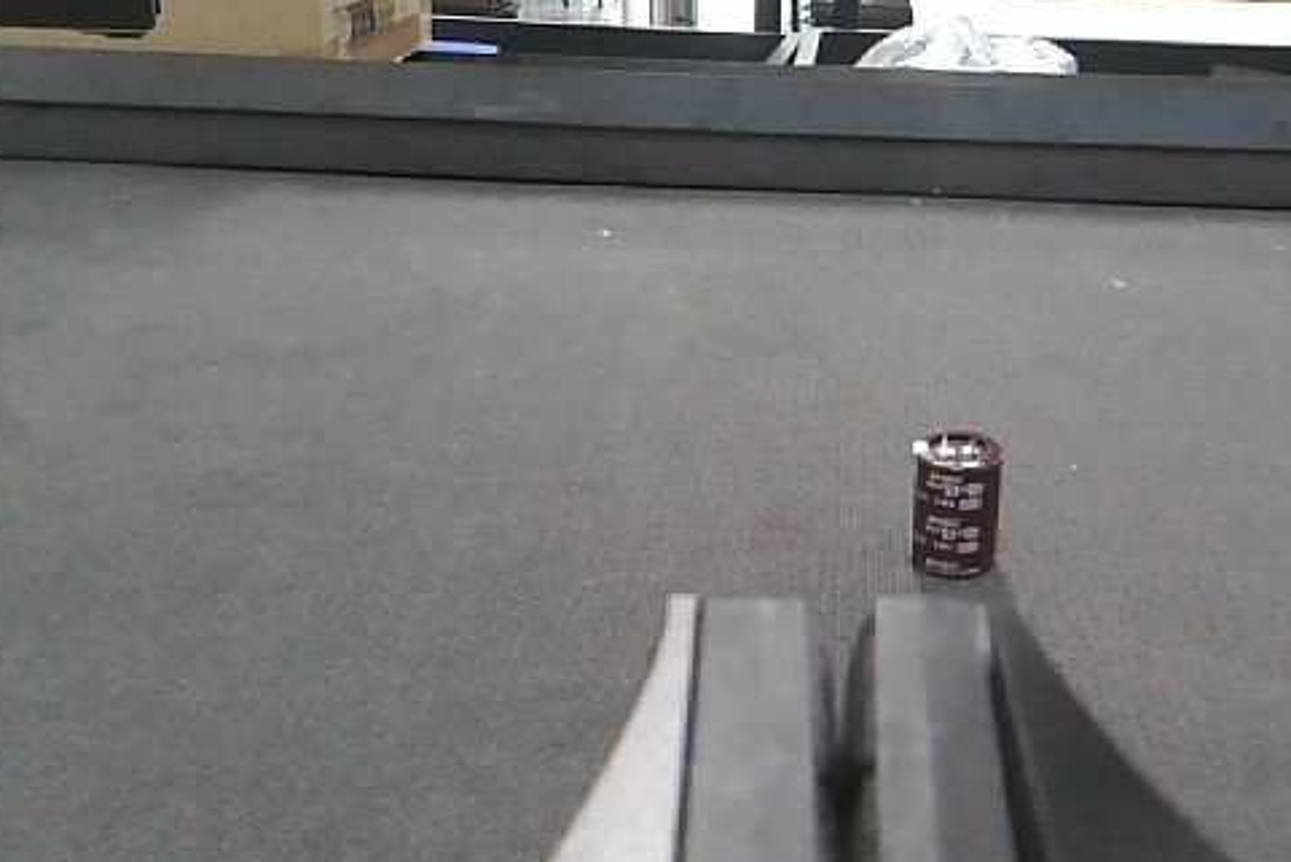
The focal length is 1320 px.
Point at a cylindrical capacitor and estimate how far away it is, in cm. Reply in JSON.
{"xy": [956, 465], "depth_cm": 42.8}
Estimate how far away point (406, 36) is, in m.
1.070
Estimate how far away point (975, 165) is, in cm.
88.5
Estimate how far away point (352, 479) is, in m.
0.501
